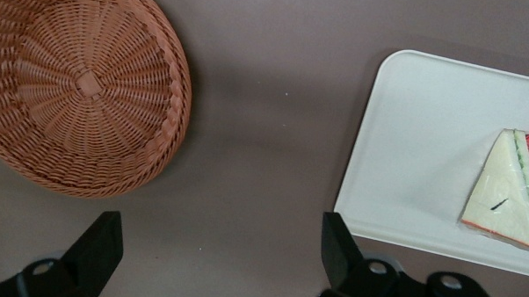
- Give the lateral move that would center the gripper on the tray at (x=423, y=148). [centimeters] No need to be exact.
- For the tray at (x=423, y=148): 24 cm to the right.
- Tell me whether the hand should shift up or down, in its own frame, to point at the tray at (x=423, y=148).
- In the gripper frame, pointing straight at the tray at (x=423, y=148) requires the gripper to move down.
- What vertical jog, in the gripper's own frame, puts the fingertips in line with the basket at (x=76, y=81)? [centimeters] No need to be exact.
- In the tool frame, the vertical correction needed to align with the basket at (x=76, y=81) is 4 cm up.
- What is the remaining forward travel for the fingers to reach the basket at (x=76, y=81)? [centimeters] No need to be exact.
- Approximately 30 cm.
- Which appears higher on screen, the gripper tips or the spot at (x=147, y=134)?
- In the 2D image, the spot at (x=147, y=134) appears higher than the gripper tips.
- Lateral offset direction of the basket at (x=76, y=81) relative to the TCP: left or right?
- Pretty sure it's left.
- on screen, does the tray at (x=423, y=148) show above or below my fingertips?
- The tray at (x=423, y=148) appears above the fingertips in the image.
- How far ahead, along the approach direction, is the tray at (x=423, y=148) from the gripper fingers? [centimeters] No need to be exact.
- It's 28 cm.
